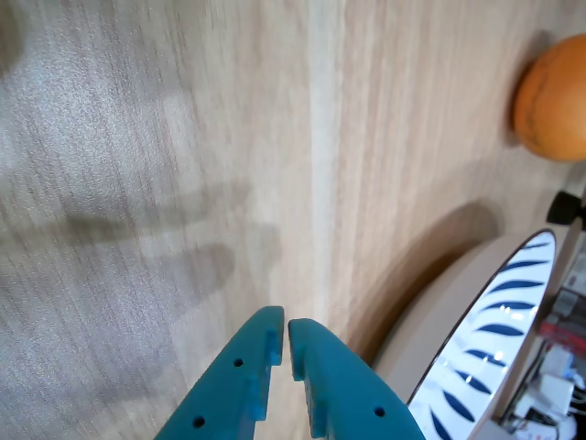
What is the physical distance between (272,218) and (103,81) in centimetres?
8.2

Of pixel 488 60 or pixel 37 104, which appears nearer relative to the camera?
pixel 37 104

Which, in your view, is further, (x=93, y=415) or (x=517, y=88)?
(x=517, y=88)

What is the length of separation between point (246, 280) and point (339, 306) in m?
0.084

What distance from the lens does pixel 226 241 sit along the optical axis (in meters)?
0.134

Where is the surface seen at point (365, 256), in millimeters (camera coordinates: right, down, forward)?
(63, 10, 204)

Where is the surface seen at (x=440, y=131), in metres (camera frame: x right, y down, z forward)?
(0.112, -0.070, 0.205)

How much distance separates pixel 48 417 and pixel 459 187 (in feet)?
0.930

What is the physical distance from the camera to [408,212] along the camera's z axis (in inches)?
8.53

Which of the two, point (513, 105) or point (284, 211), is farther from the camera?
point (513, 105)

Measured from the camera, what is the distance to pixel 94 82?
0.292ft

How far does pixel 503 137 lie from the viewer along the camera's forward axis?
263mm

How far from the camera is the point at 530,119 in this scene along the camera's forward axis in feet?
0.786

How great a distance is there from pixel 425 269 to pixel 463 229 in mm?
56

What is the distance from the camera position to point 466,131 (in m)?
0.225

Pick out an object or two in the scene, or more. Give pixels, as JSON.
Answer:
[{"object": "plate", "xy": [485, 344]}]

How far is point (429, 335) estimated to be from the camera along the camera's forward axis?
0.212 metres

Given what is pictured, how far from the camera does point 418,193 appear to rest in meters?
0.216
